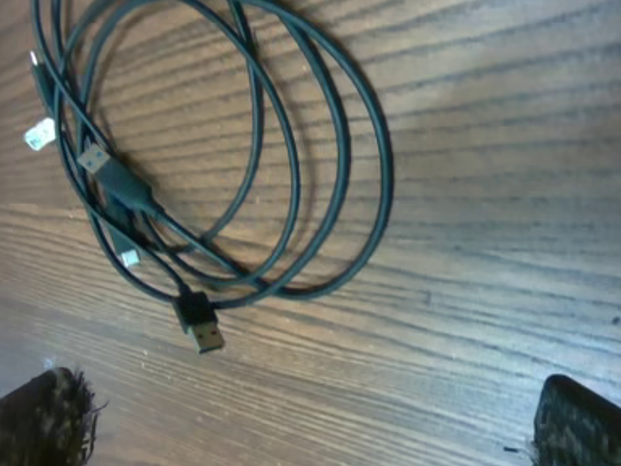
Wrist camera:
How far off is the spot at pixel <555, 395> from whoever took this picture in metres? 0.088 meters
Verify: the spot at pixel <102, 89> has smaller depth from the camera than the spot at pixel <393, 198>. Write 1 for yes and 0 for no. 0
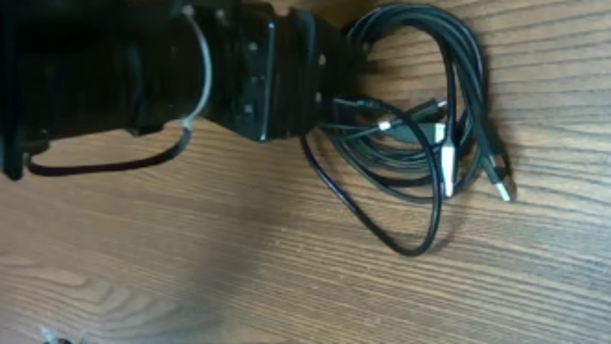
How far off is the spot at pixel <197, 304> from whoever took this picture in metres? 0.505 meters
Verify: the spot at pixel <466, 258> has smaller depth from the camera than the spot at pixel <11, 140>. Write 1 for yes and 0 for no. 0
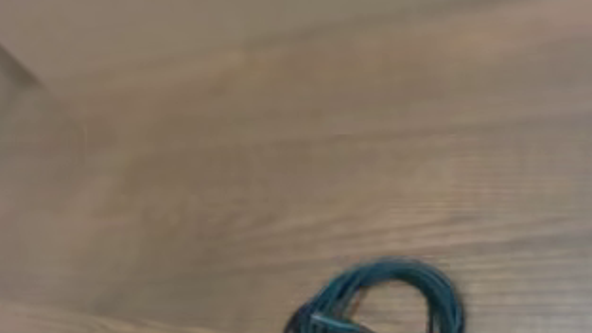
How far off is the spot at pixel <120, 256> from whoever took this picture in metres? 0.652 meters
Verify: the spot at pixel <146, 91> has smaller depth from the camera than the spot at pixel <318, 14>. Write 1 for yes and 0 for no. 0
